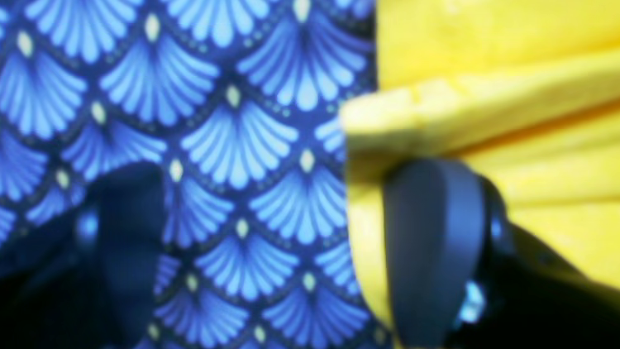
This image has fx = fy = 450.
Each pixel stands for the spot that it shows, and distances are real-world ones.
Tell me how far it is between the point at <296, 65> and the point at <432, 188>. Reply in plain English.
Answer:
The estimated distance from the point at <432, 188> to the point at <296, 65> is 51mm.
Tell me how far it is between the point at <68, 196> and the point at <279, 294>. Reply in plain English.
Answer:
The estimated distance from the point at <279, 294> to the point at <68, 196> is 74mm.
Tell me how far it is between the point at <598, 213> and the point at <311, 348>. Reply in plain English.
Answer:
The estimated distance from the point at <311, 348> to the point at <598, 213> is 90mm.
